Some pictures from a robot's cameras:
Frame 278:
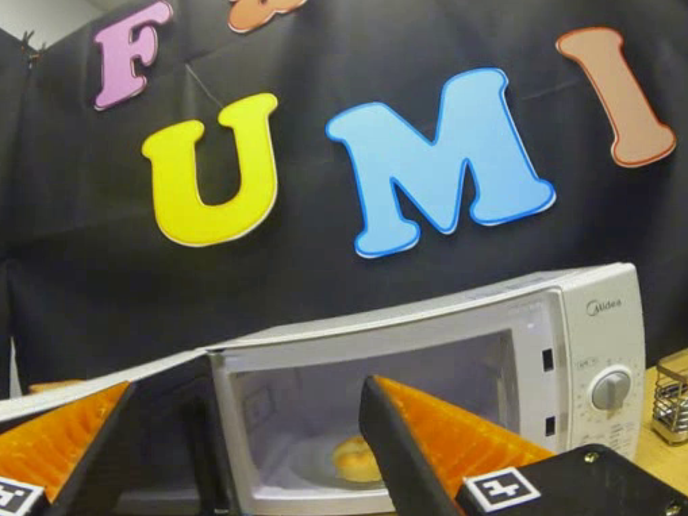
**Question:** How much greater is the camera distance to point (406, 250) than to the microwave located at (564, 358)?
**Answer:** Looks like 37.8 cm.

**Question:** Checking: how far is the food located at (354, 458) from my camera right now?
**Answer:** 42.4 cm.

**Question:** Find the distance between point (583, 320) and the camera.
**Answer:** It's 31.0 cm away.

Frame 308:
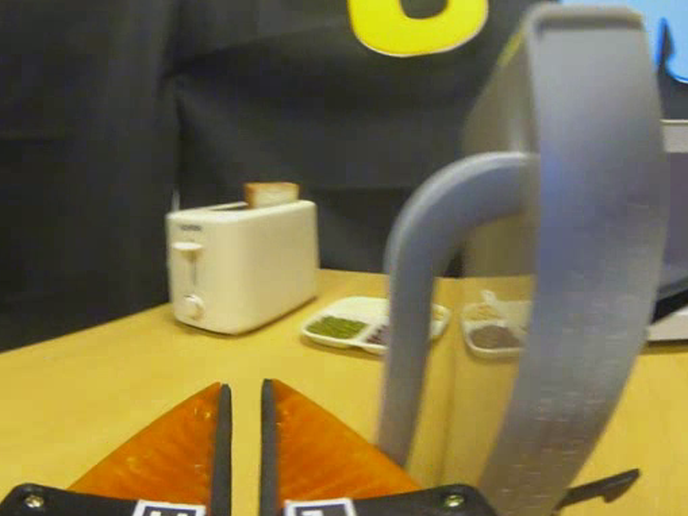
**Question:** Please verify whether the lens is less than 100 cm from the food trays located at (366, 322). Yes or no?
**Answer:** yes

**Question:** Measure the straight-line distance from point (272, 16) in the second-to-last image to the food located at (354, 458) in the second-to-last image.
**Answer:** I'd say 95.5 cm.

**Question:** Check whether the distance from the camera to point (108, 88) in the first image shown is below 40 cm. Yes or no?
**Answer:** no

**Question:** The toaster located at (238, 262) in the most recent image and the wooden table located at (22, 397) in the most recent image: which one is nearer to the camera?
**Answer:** Pretty sure it's the wooden table.

